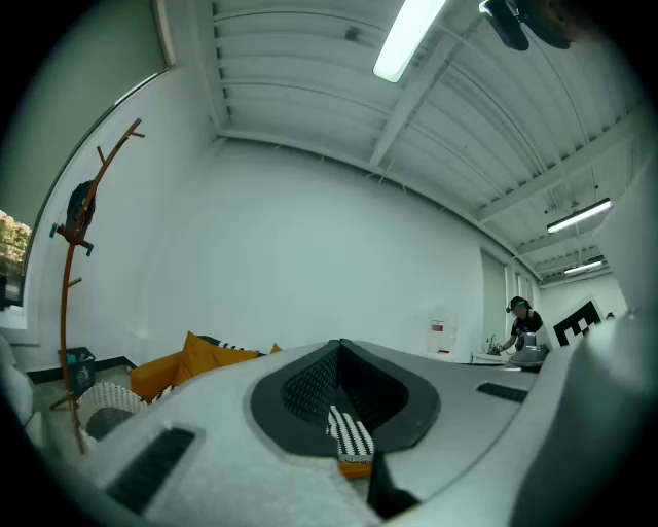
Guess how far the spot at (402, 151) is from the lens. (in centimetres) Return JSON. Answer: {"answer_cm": 144.2}
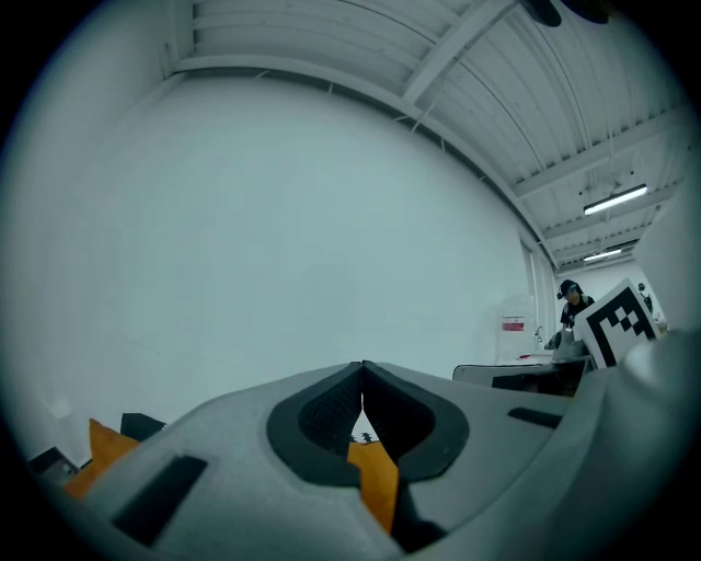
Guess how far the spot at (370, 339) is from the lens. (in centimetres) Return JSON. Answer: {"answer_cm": 64.1}
